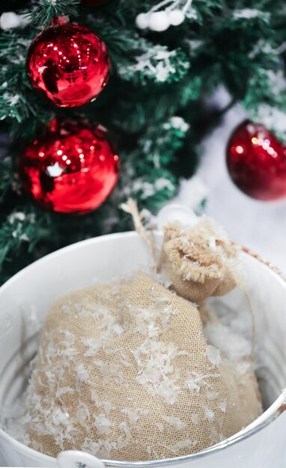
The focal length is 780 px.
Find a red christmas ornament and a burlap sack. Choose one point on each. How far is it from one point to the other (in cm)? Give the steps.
Red christmas ornament: pixel (70, 167), depth ≈ 65.7 cm
Burlap sack: pixel (129, 377), depth ≈ 54.6 cm
Difference in the image plane ≈ 16.4 cm
Depth difference = 65.7 - 54.6 = 11.1 cm
Total distance = √(difference in the image plane² + depth difference²) = √(16.4² + 11.1²) = 19.8 cm
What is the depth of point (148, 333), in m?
0.56
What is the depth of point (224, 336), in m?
0.64
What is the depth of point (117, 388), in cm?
54.4
